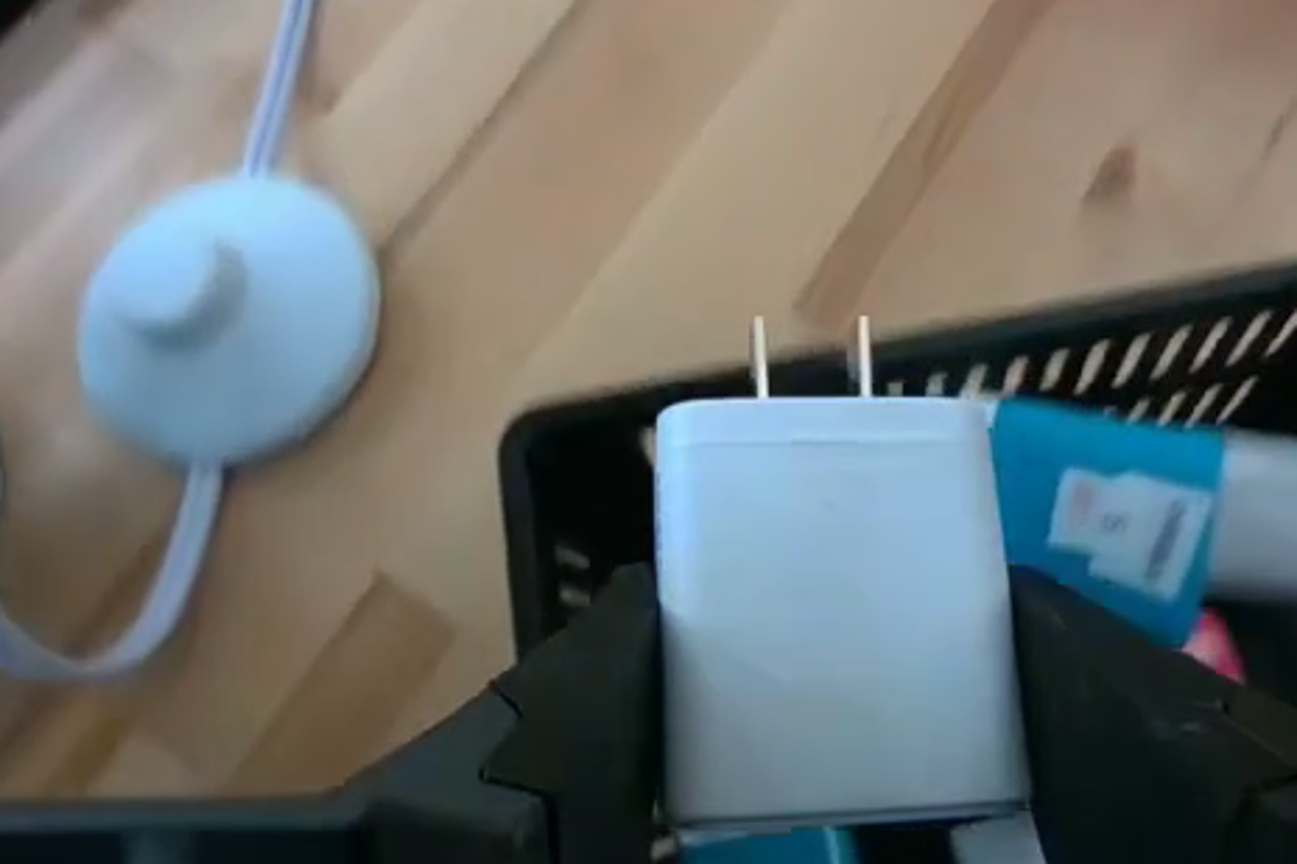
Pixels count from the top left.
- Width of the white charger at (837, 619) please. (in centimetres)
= 3.6
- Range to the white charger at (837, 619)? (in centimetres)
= 9.1
